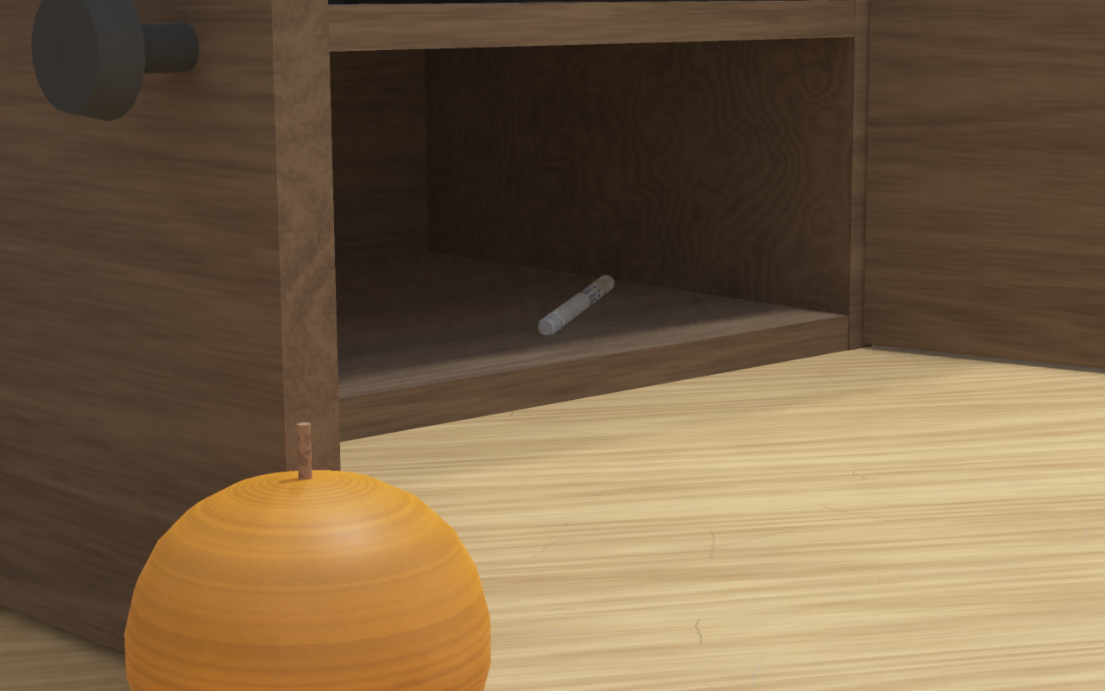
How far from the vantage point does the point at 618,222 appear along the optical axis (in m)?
0.936

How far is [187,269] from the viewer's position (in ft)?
1.342

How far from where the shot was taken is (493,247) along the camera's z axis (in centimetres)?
101.1

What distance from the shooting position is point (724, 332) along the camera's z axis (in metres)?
0.792

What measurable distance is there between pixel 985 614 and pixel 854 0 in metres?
0.392

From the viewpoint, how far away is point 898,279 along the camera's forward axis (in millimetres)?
825

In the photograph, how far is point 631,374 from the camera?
754 mm

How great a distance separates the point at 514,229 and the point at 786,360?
0.228 m

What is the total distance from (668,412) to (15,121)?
32.0 cm

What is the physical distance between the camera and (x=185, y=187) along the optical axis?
15.98 inches

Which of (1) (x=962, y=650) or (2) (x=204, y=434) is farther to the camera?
(1) (x=962, y=650)

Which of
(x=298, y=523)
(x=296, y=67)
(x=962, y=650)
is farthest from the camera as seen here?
(x=962, y=650)

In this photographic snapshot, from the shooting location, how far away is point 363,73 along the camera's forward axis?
1.013 m

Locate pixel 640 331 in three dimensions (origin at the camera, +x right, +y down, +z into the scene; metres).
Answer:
(0.036, -0.006, 0.798)

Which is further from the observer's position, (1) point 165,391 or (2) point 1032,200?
(2) point 1032,200

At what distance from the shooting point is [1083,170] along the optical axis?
772mm

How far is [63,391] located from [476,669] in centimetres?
14.5

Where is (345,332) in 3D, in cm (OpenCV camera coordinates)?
(-8.4, -0.5, 79.9)

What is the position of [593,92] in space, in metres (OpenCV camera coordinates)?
(0.020, -0.121, 0.939)

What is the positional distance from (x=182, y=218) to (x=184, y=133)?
0.018 m

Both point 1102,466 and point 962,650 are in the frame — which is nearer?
point 962,650

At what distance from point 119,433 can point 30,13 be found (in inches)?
3.77

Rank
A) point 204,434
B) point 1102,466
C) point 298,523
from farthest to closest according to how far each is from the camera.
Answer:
point 1102,466, point 204,434, point 298,523
